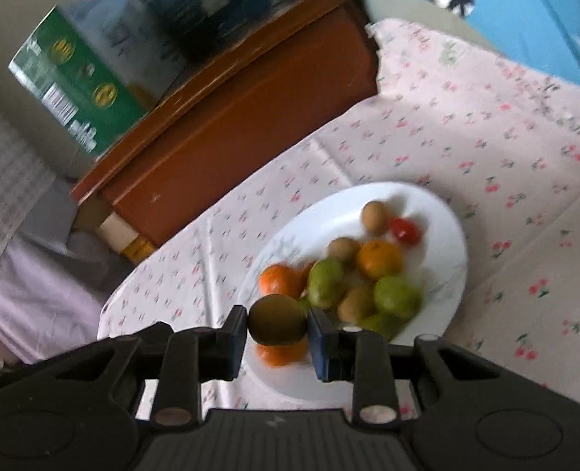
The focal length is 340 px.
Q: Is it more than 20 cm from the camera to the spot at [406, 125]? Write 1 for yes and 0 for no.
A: 1
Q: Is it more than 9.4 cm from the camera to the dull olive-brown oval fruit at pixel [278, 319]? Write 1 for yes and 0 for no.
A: 1
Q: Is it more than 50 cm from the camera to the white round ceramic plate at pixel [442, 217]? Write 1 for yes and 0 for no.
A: 0
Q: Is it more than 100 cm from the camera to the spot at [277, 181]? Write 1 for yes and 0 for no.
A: 0
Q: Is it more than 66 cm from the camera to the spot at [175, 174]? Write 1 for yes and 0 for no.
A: 0
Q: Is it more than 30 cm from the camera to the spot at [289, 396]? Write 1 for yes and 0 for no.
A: 0
